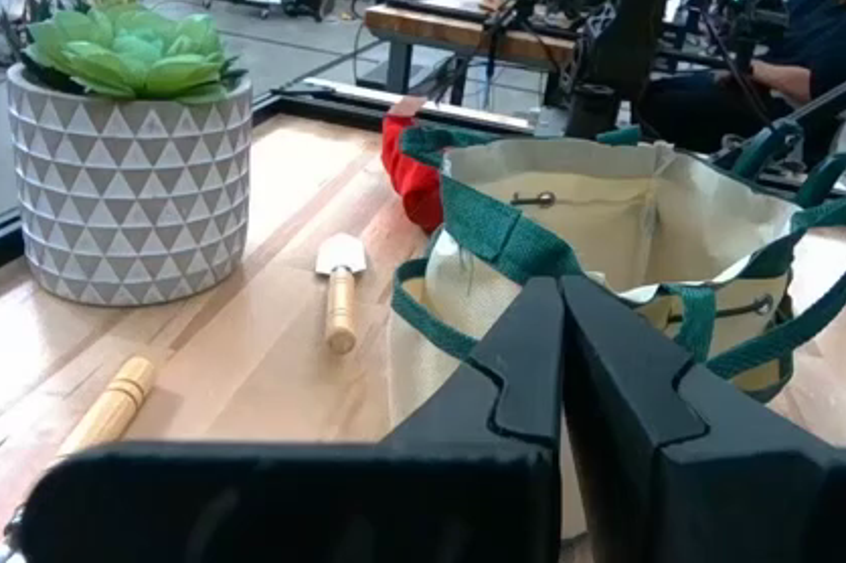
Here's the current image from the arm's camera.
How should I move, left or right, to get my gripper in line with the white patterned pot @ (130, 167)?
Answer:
Left
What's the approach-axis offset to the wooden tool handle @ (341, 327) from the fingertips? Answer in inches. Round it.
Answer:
Around 9 in
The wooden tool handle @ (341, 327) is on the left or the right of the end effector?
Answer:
Left
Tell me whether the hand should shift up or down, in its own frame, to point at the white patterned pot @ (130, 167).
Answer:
Down
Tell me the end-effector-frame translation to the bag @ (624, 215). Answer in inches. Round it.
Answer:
Right: 2 in, down: 3 in, forward: 9 in
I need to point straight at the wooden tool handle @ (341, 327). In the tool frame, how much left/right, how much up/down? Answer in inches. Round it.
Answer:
Left: 4 in, down: 6 in
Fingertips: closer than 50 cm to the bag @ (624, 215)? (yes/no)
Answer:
Yes
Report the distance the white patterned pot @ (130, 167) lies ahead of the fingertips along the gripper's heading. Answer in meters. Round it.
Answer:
Around 0.25 m
